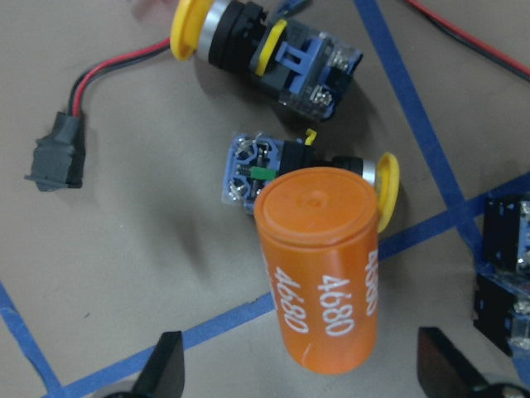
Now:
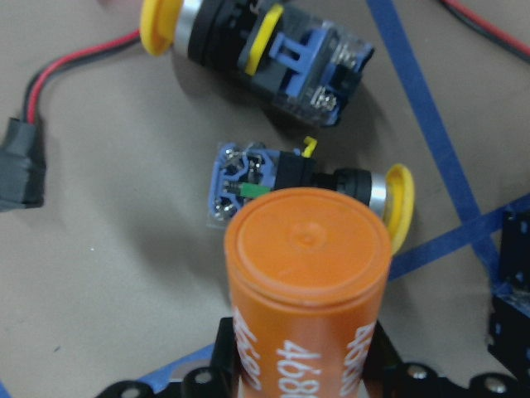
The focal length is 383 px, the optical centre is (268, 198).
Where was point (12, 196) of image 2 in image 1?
[58, 177]
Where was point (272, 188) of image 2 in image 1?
[278, 171]
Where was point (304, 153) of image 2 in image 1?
[305, 142]
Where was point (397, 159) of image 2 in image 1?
[387, 149]
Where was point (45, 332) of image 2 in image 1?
[78, 300]
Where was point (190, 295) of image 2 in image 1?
[205, 269]
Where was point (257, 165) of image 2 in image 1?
[265, 151]
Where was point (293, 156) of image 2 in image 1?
[296, 144]
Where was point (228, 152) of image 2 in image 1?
[240, 140]
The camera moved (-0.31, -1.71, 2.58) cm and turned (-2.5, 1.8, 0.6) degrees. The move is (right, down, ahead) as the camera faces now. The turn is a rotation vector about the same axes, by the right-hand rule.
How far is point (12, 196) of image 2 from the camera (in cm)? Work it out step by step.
In image 1: (58, 177)
Lens distortion: small
Without the rotation = (58, 177) rotated by (2.5, -1.8, -0.6) degrees = (41, 162)
Parallax in y = 162 - 196 = -34 px
Pixels from centre = 162 - 198 = -36 px
Depth = (focal length * move down - pixels from centre * move ahead) / parallax = (383 * (-1.71) - (-36) * 2.58) / (-34) = (-654.93 - (-92.88)) / (-34) = -562.05 / (-34) = 16.5 cm
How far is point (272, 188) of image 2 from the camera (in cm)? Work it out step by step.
In image 1: (278, 171)
Lens distortion: small
Without the rotation = (278, 171) rotated by (2.5, -1.8, -0.6) degrees = (266, 154)
Parallax in y = 154 - 188 = -34 px
Pixels from centre = 154 - 198 = -44 px
Depth = (focal length * move down - pixels from centre * move ahead) / parallax = (383 * (-1.71) - (-44) * 2.58) / (-34) = (-654.93 - (-113.52)) / (-34) = -541.41 / (-34) = 15.9 cm
